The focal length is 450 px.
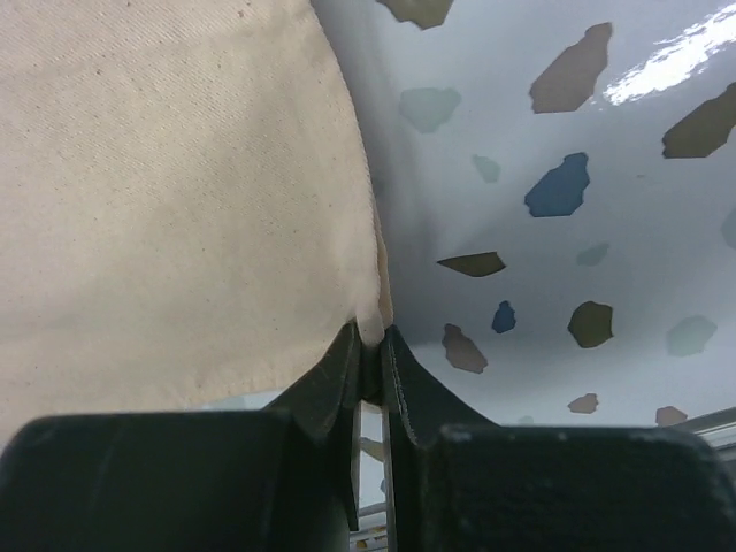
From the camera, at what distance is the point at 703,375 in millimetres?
127

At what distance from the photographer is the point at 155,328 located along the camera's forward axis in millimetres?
160

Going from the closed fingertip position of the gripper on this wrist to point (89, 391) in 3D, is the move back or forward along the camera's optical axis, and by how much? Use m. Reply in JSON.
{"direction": "forward", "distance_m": 0.029}

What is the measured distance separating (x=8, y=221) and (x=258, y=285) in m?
0.09

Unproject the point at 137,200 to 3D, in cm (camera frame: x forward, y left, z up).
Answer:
(14.0, 7.5, 2.6)

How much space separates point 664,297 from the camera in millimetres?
119

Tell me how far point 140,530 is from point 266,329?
0.13 metres

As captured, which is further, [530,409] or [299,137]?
[530,409]

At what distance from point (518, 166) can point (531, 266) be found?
29 mm

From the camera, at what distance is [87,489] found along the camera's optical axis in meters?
0.03

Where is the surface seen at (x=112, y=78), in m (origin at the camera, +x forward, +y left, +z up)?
(0.125, 0.074, 0.057)

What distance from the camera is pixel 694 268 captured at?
113mm

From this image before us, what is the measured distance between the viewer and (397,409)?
0.08m

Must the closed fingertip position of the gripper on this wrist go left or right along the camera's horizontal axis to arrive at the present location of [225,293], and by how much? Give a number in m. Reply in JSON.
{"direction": "left", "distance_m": 0.049}

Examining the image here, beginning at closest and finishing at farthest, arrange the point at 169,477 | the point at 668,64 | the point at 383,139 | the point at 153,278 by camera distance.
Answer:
1. the point at 169,477
2. the point at 668,64
3. the point at 383,139
4. the point at 153,278

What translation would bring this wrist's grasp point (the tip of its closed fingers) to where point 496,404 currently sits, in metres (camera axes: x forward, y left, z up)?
(0.006, -0.042, -0.024)

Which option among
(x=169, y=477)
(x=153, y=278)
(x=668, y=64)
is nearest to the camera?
(x=169, y=477)

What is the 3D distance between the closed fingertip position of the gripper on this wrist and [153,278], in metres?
0.08

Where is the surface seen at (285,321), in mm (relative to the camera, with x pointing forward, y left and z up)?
(151, 31, -13)

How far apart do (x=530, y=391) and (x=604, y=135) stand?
0.271 feet

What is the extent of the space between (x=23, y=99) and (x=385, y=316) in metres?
0.12

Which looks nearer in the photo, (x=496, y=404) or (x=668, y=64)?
(x=668, y=64)

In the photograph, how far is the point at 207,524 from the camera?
0.096ft

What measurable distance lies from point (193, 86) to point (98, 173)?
45 millimetres

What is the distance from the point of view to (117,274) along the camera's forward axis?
152 mm

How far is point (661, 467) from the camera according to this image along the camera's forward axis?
1.24 inches

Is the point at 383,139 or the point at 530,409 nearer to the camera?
the point at 383,139
